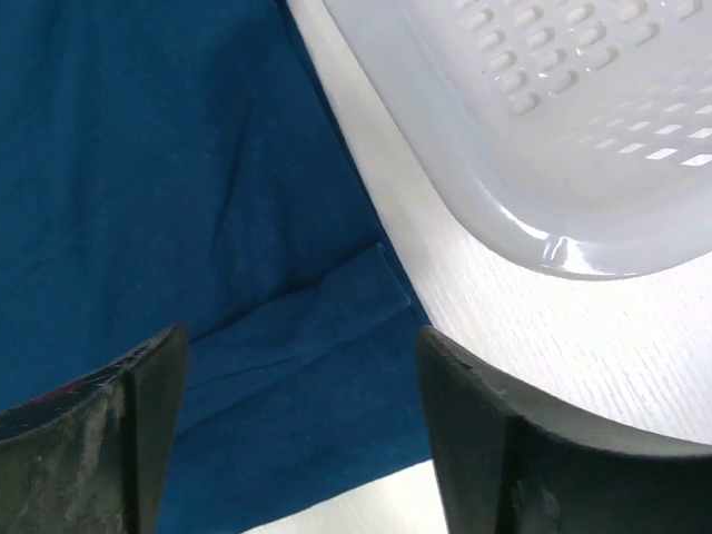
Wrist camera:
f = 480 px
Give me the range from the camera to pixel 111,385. 9.1 cm
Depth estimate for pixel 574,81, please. 19.9 cm
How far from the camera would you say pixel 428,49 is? 20.2 cm
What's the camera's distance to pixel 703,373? 20.9 cm
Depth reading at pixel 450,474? 11.5 cm
